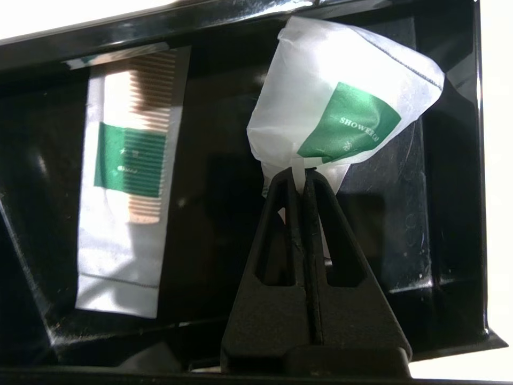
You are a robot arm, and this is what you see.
How wide is the pouch, so I know how far to open the claw? Tell me briefly.
Answer:
I'd say 4.7 cm.
What's the distance from my viewpoint to the pouch? Tell me briefly.
Answer:
It's about 10.8 cm away.
